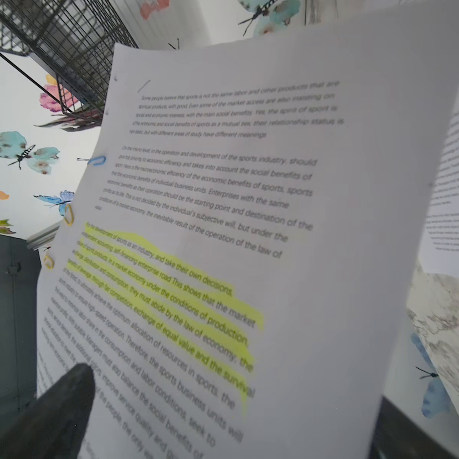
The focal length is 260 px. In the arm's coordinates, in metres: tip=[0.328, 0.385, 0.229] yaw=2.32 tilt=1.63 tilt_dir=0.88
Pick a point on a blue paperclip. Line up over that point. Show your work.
Blue paperclip: pixel (96, 160)
Where the gripper would land: (206, 374)
Offset right in the image ≈ -0.060 m
Offset up in the image ≈ -0.130 m (measured in the arm's xy plane; from this camera angle, the point appears above the landing spot)
Image right, in the arm's axes = (cos(yaw), sin(yaw)) = (cos(2.32), sin(2.32)) = (-0.681, 0.732)
Image up, in the arm's axes = (-sin(yaw), cos(yaw)) = (-0.732, -0.681)
Move = offset right · image right + offset up · image up = -0.060 · (-0.681, 0.732) + (-0.130) · (-0.732, -0.681) = (0.136, 0.045) m
Target = tip + move = (0.328, 0.385) + (0.136, 0.045) = (0.464, 0.430) m
Length of the move = √(0.136² + 0.045²) = 0.143 m
Already lined up (within 0.02 m)? 0.143 ≥ 0.02, so no
